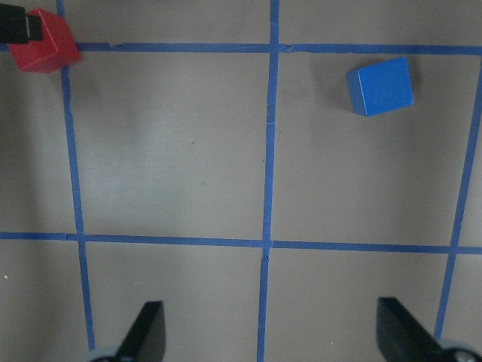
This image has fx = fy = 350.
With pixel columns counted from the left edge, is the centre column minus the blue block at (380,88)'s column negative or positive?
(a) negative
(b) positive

(a) negative

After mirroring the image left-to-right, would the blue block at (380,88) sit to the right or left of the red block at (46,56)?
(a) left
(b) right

(a) left

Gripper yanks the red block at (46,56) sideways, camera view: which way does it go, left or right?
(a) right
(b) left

(a) right

